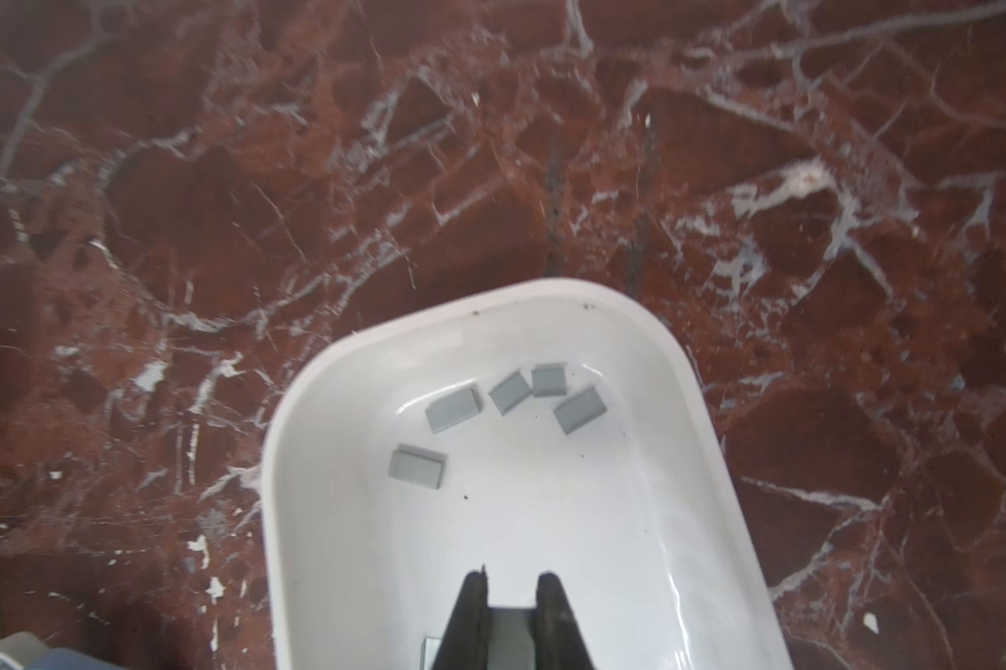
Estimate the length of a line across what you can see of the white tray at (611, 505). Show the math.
Real span ≈ 16.6 cm
Opposite edges: (263, 497), (735, 497)
Span in the image = 735 − 263 = 472 px
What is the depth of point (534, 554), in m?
0.193
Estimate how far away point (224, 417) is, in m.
0.233
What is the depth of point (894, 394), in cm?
18.7
